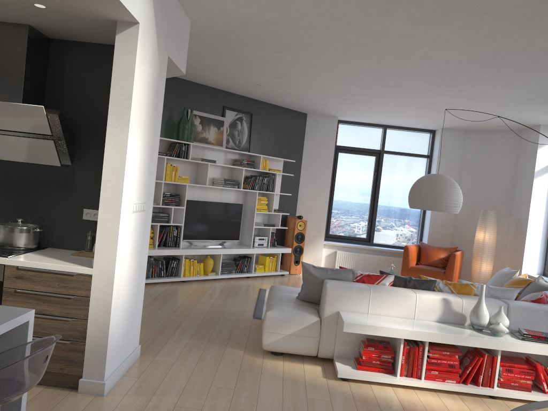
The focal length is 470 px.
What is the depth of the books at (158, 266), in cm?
681.9
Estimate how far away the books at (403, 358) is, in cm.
403.9
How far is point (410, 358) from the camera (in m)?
4.024
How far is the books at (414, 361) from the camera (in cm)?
403.0
